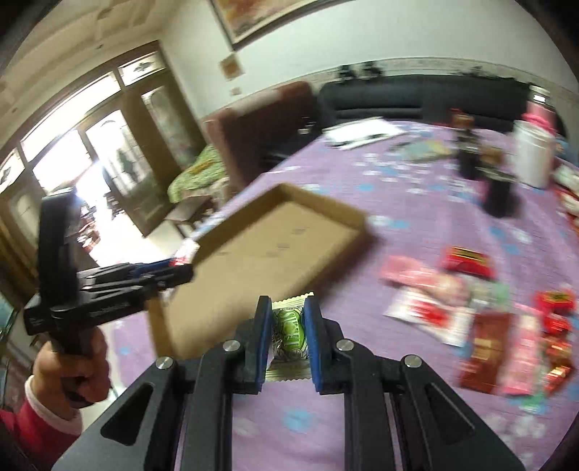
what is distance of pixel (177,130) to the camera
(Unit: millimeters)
Pixel (177,130) sits about 2678 mm away.

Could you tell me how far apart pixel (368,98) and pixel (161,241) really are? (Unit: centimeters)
253.8 cm or so.

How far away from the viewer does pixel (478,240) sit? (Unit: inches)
Around 8.0 in.

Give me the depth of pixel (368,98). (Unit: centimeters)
Estimated at 117.1 cm.

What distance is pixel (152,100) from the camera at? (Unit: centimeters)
That's 220.8 cm.

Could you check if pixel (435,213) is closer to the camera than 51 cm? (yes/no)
yes

